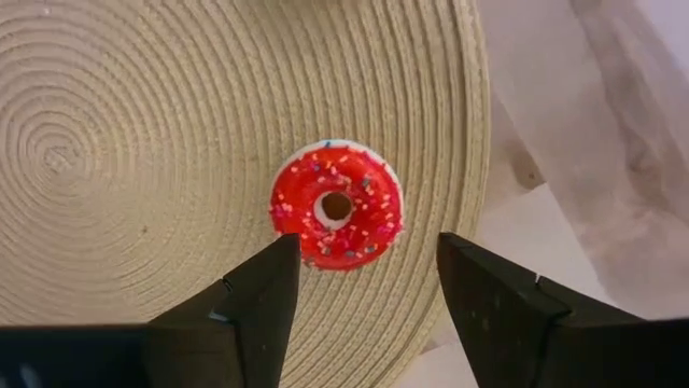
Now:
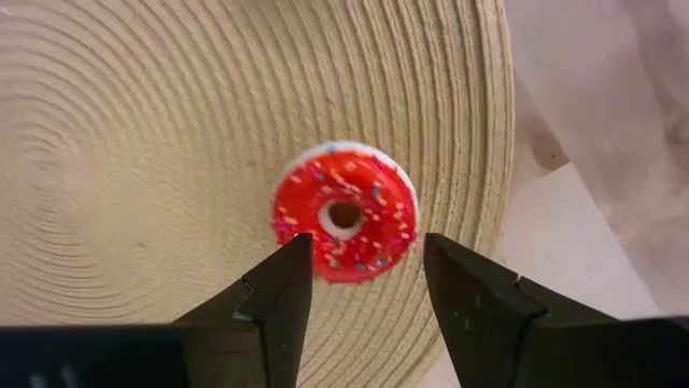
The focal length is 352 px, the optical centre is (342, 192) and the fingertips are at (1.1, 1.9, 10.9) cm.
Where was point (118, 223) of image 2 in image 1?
[126, 209]
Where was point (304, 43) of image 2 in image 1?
[308, 52]
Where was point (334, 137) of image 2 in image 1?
[330, 137]
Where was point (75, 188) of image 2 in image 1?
[89, 173]
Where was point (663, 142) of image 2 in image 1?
[626, 171]
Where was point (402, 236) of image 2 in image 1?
[388, 225]
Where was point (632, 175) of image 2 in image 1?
[599, 198]
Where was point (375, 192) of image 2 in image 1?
[365, 183]
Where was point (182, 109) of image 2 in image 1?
[195, 105]
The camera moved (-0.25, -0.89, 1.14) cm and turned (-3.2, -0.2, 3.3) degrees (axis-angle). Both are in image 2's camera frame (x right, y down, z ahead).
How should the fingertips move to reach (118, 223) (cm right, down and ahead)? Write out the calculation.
In image 1: (126, 209)
Lens distortion: small
Corrected for the turn = (126, 209) rotated by (3.2, 0.2, -3.3) degrees = (129, 202)
Disparity in y = 202 - 223 = -21 px
Pixels from centre = 202 - 192 = 10 px
Depth = (focal length * move down - pixels from centre * move ahead) / disparity = (352 * (-0.89) - 10 * 1.14) / (-21) = (-313.28 - 11.4) / (-21) = -324.68 / (-21) = 15.5 cm
Right of the camera = (x - centre x) * depth / focal length = (118 - 342) * 15.5 / 352 = -9.9 cm
Down from the camera = (y - centre y) * depth / focal length = (223 - 192) * 15.5 / 352 = 1.4 cm
From the fingertips = (right, down, depth) - fingertips = (-9.9, 1.4, 15.5) - (1.1, 1.9, 10.9) = (-11.0, -0.5, 4.6) cm
Between the fingers? no
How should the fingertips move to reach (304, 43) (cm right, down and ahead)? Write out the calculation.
In image 1: (308, 52)
Lens distortion: small
Corrected for the turn = (308, 52) rotated by (3.2, 0.2, -3.3) degrees = (300, 31)
Disparity in y = 31 - 43 = -12 px
Pixels from centre = 31 - 192 = -161 px
Depth = (focal length * move down - pixels from centre * move ahead) / disparity = (352 * (-0.89) - (-161) * 1.14) / (-12) = (-313.28 - (-183.54)) / (-12) = -129.74 / (-12) = 10.8 cm
Right of the camera = (x - centre x) * depth / focal length = (304 - 342) * 10.8 / 352 = -1.2 cm
Down from the camera = (y - centre y) * depth / focal length = (43 - 192) * 10.8 / 352 = -4.6 cm
From the fingertips = (right, down, depth) - fingertips = (-1.2, -4.6, 10.8) - (1.1, 1.9, 10.9) = (-2.3, -6.5, -0.1) cm
Between the fingers? no
